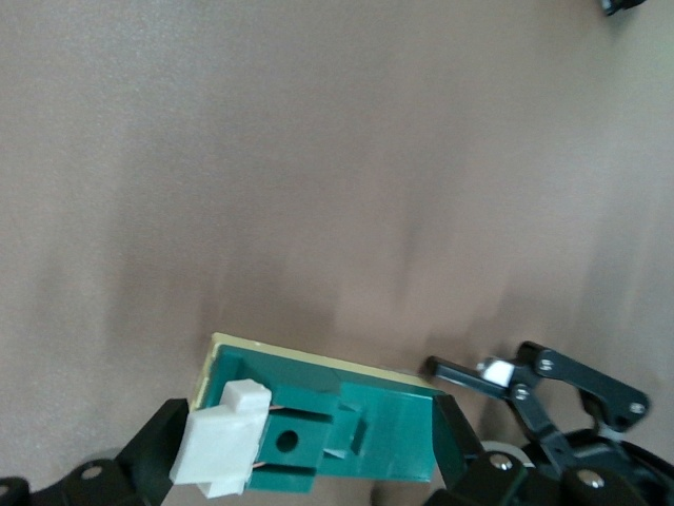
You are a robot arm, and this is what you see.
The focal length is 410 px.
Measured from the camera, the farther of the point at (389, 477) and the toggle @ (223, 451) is the point at (389, 477).
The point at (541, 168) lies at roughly 244mm from the camera.
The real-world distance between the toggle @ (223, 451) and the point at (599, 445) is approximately 182mm.
